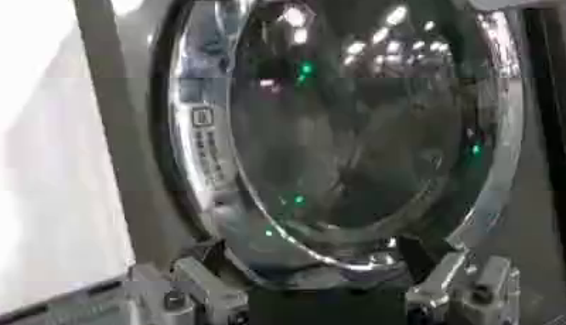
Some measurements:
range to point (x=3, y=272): 1110 millimeters.
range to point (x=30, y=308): 1105 millimeters.
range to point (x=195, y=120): 588 millimeters.
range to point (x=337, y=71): 645 millimeters.
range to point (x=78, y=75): 1158 millimeters.
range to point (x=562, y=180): 794 millimeters.
